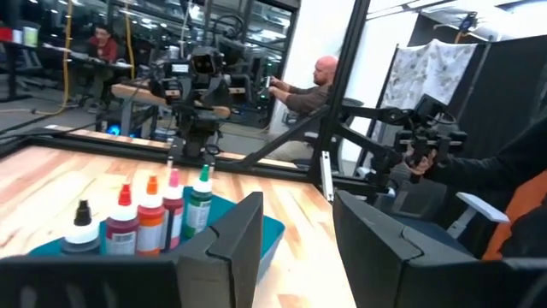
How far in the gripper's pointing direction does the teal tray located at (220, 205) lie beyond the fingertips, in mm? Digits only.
313
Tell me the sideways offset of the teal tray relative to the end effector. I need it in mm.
left by 103
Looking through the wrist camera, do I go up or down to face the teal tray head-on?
down
